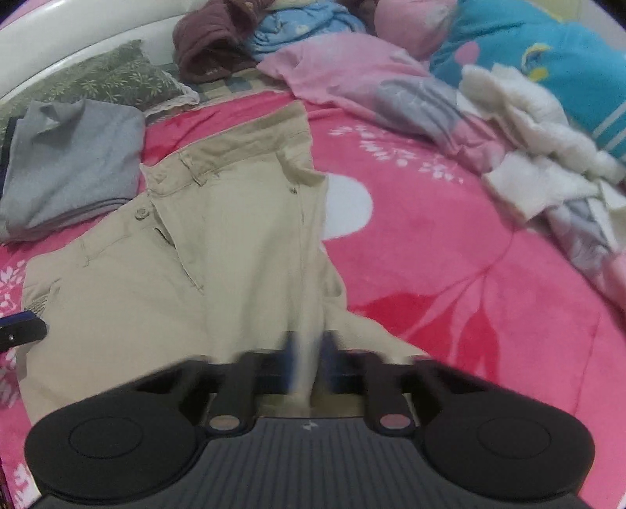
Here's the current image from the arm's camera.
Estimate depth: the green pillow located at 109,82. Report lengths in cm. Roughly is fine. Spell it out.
thirty-four centimetres
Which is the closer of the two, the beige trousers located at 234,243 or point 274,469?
point 274,469
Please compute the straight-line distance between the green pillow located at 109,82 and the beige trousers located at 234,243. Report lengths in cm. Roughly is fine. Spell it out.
forty-five centimetres
